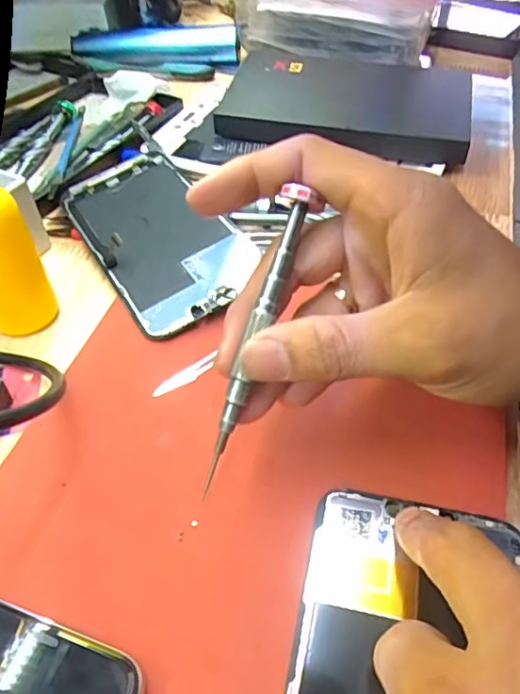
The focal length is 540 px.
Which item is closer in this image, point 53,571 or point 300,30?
point 53,571

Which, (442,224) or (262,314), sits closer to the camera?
(442,224)

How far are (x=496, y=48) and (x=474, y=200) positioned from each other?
0.23 meters

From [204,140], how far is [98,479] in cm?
26.8

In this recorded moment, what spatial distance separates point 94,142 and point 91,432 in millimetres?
239

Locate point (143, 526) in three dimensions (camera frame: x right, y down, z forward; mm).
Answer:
(-44, 67, 201)

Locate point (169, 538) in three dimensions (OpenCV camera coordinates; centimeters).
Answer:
(-3.3, 7.1, 19.8)

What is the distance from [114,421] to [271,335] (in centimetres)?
9.0

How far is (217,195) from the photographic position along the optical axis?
0.641 feet

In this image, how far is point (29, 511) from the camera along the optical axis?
205 millimetres

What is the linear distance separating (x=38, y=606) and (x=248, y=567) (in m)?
0.07

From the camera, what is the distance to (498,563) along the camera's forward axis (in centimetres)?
13.2

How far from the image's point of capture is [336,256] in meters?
0.20

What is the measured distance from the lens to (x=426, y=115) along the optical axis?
41.1 cm

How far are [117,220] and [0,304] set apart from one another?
0.09 metres

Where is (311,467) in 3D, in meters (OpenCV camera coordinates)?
(0.021, 0.048, 0.216)

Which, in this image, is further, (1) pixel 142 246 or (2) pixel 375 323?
(1) pixel 142 246

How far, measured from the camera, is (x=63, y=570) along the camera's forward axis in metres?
0.19

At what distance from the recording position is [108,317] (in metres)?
0.27

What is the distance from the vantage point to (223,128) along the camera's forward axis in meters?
0.38

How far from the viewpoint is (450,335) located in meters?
0.17

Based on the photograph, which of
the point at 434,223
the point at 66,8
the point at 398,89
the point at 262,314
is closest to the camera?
the point at 434,223

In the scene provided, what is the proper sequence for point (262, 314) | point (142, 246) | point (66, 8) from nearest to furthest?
point (262, 314), point (142, 246), point (66, 8)
